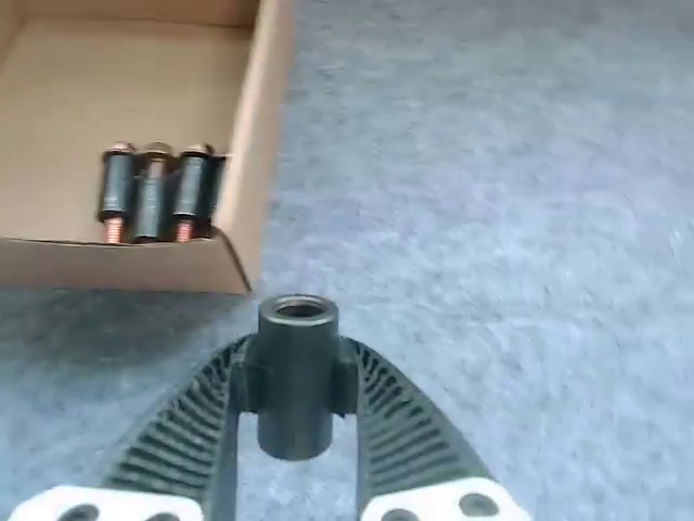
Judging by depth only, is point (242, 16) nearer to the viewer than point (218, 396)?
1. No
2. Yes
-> 1.
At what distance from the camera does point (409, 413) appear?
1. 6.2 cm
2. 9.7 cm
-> 2.
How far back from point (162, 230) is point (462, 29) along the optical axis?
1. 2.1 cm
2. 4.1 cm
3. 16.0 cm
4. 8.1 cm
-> 4.
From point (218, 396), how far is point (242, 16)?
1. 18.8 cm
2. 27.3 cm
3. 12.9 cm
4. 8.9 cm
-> 2.
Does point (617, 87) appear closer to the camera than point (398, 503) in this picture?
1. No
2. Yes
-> 1.
